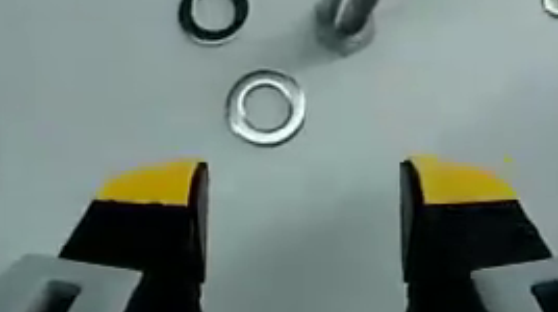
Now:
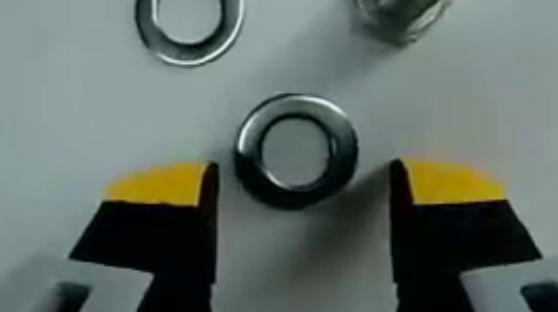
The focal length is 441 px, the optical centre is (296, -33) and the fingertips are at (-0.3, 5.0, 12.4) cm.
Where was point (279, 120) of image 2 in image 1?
[259, 87]
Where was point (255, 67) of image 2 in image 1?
[250, 50]
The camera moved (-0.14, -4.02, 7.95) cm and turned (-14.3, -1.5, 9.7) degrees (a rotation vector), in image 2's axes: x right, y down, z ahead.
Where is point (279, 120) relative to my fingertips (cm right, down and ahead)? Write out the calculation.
Same point in image 1: (259, 87)
Lens distortion: small
Corrected for the turn = (259, 87) rotated by (14.3, 1.5, -9.7) degrees = (283, -22)
Parallax in y = -22 − 120 = -142 px
Pixels from centre = -22 − (-33) = 11 px
Depth = (focal length × move down − pixels from centre × move ahead) / parallax = (441 × (-4.02) − 11 × 7.95) / (-142) = (-1772.82 − 87.45) / (-142) = -1860.27 / (-142) = 13.1 cm
Right of the camera ≈ -0.5 cm
Down from the camera ≈ 4.8 cm
Offset = (right, down, depth) − fingertips = (-0.5, 4.8, 13.1) − (-0.3, 5.0, 12.4) = (-0.2, -0.2, 0.7) cm
Is that point where the fingertips would close? maybe
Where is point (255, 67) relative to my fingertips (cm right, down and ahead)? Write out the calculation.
Same point in image 1: (250, 50)
Lens distortion: small
Corrected for the turn = (250, 50) rotated by (14.3, 1.5, -9.7) degrees = (267, -55)
Parallax in y = -55 − 67 = -122 px
Pixels from centre = -55 − (-33) = -22 px
Depth = (focal length × move down − pixels from centre × move ahead) / parallax = (441 × (-4.02) − (-22) × 7.95) / (-122) = (-1772.82 − (-174.9)) / (-122) = -1597.92 / (-122) = 13.1 cm
Right of the camera ≈ -1.3 cm
Down from the camera ≈ 3.1 cm
Offset = (right, down, depth) − fingertips = (-1.3, 3.1, 13.1) − (-0.3, 5.0, 12.4) = (-1.0, -1.9, 0.7) cm
Is that point where the fingertips would close? no
